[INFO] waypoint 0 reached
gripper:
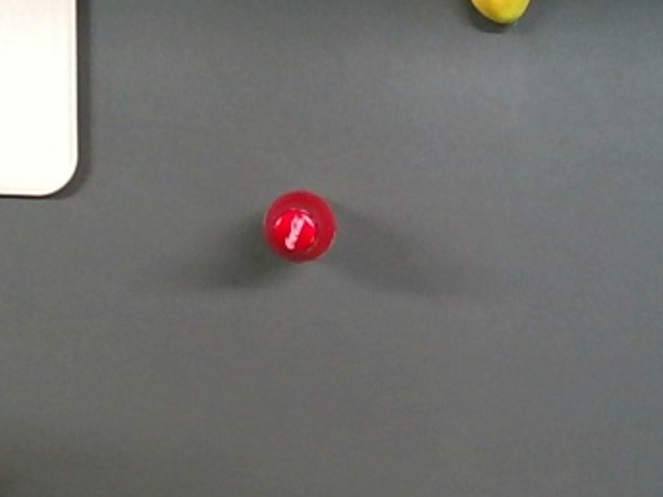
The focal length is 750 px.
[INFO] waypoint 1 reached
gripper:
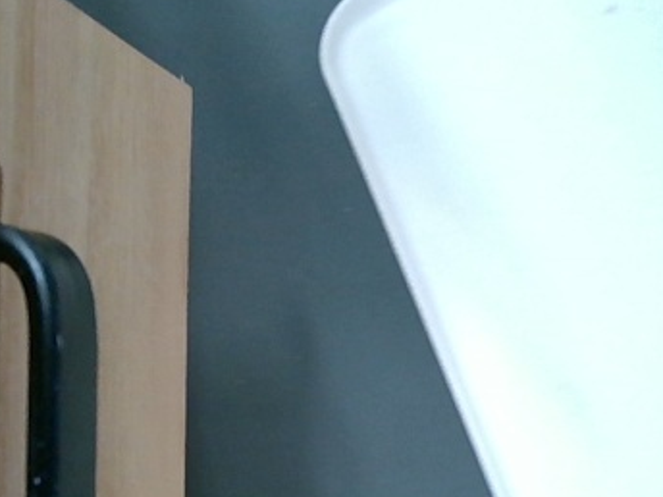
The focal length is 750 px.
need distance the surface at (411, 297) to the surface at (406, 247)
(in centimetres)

2.6cm

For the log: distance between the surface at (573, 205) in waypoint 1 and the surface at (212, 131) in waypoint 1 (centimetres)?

19.9cm

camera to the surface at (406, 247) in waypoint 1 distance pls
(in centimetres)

38.2cm

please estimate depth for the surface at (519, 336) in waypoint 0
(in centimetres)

65.6cm

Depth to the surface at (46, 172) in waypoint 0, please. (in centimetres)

63.5cm

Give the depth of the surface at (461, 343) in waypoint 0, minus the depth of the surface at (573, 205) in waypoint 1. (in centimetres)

29.6cm

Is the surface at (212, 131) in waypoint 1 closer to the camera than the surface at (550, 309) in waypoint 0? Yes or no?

Yes

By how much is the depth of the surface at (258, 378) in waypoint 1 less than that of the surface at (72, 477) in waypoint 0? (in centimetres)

24.6cm

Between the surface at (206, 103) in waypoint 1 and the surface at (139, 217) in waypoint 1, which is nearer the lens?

The surface at (139, 217) in waypoint 1

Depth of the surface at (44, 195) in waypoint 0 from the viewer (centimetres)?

63.6cm

